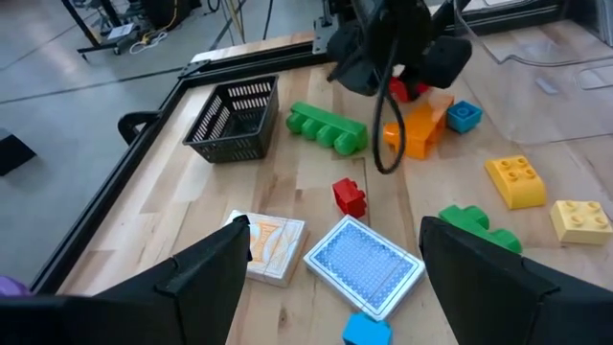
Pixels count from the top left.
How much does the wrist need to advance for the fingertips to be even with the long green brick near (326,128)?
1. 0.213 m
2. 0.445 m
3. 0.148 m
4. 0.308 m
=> 4
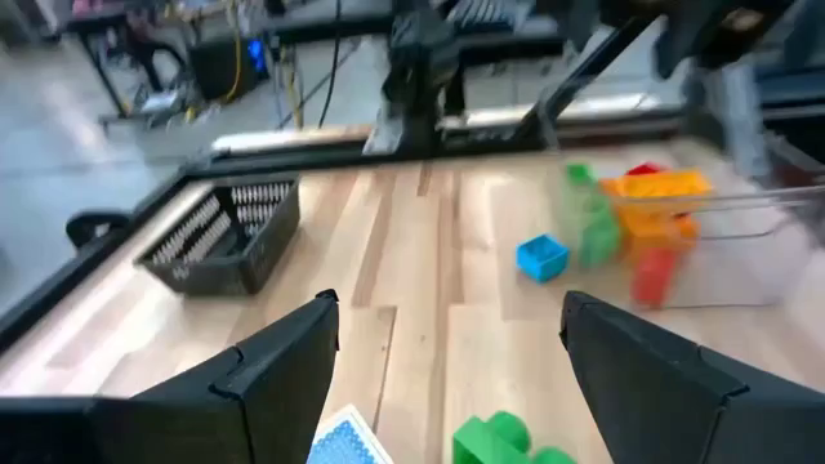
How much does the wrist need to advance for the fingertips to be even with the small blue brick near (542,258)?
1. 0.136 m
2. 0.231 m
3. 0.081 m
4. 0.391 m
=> 2
